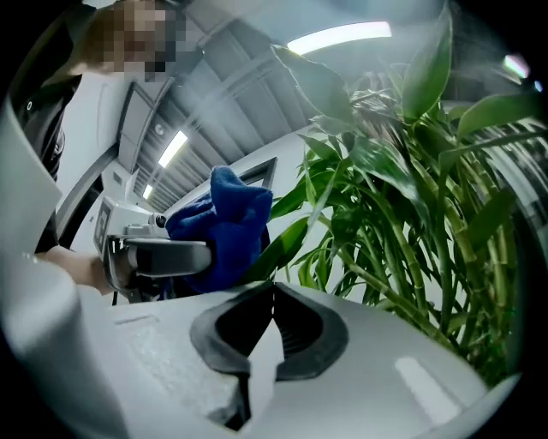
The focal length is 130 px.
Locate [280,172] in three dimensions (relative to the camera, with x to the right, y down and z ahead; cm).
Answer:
(5.6, -46.7, 125.7)

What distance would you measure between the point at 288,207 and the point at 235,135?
92.42 inches

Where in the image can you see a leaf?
(287, 244)

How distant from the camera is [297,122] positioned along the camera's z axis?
1.678 meters

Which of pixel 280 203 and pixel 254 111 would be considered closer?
pixel 280 203

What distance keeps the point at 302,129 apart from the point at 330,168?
1826 mm

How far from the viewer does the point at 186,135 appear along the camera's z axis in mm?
1673

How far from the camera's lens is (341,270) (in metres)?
0.522

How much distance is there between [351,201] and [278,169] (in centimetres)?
114.2

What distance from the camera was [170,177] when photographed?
111.34 inches

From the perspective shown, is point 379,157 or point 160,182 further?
point 160,182

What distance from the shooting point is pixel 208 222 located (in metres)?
0.098

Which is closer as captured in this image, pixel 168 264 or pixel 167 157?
pixel 168 264

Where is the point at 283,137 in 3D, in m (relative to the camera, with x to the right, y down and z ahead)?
(0.142, -1.279, 1.830)

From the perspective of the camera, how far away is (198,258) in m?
0.088

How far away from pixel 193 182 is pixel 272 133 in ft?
7.776

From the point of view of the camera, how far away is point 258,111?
1.591 m

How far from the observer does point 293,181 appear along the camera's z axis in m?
1.068
